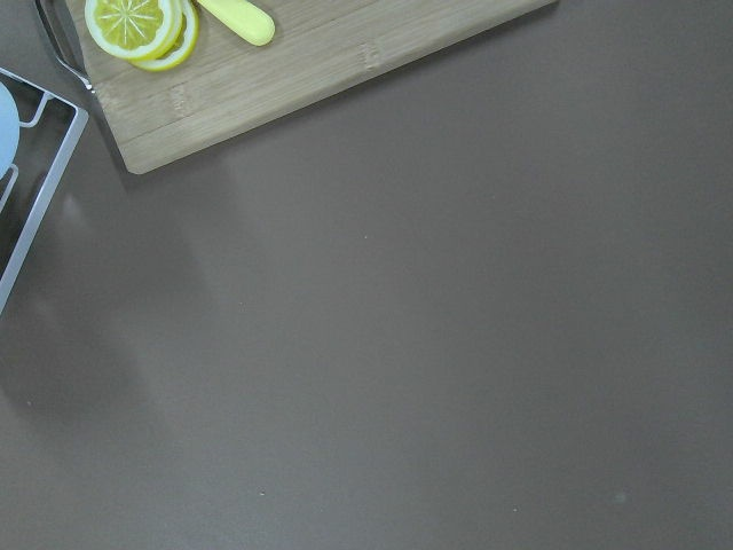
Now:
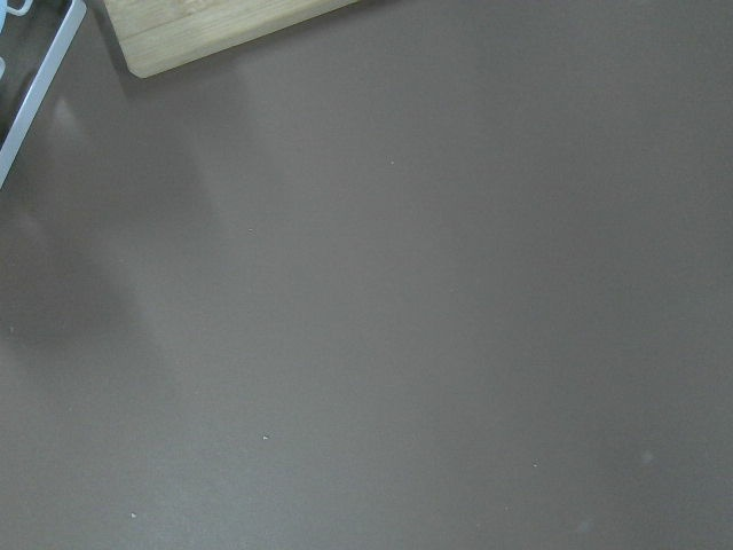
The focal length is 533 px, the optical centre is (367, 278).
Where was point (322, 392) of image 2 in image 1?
[312, 449]
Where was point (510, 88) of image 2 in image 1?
[467, 165]
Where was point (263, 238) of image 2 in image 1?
[252, 310]
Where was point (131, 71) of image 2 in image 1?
[129, 170]
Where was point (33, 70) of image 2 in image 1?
[43, 172]
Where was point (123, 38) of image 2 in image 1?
[121, 142]
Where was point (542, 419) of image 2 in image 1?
[518, 466]
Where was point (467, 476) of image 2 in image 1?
[452, 522]
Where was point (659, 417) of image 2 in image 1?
[629, 459]
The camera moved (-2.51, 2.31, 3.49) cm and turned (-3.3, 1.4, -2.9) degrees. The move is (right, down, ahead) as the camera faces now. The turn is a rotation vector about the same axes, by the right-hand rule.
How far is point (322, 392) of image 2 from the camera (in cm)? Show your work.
Same point in image 1: (312, 449)
Lens distortion: small
Corrected for the turn = (312, 449) rotated by (3.3, -1.4, 2.9) degrees = (292, 413)
Disparity in x = 292 - 322 = -30 px
Pixels from centre = 292 - 367 = -75 px
Depth = (focal length · move right - pixels from centre · move ahead) / disparity = (533 · (-2.51) - (-75) · 3.49) / (-30) = (-1337.83 - (-261.75)) / (-30) = -1076.08 / (-30) = 35.9 cm
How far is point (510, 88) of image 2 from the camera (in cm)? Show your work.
Same point in image 1: (467, 165)
Lens distortion: small
Corrected for the turn = (467, 165) rotated by (3.3, -1.4, 2.9) degrees = (461, 138)
Disparity in y = 138 - 88 = 50 px
Pixels from centre = 138 - 278 = -140 px
Depth = (focal length · move down - pixels from centre · move ahead) / disparity = (533 · 2.31 - (-140) · 3.49) / 50 = (1231.23 - (-488.6)) / 50 = 1719.83 / 50 = 34.4 cm
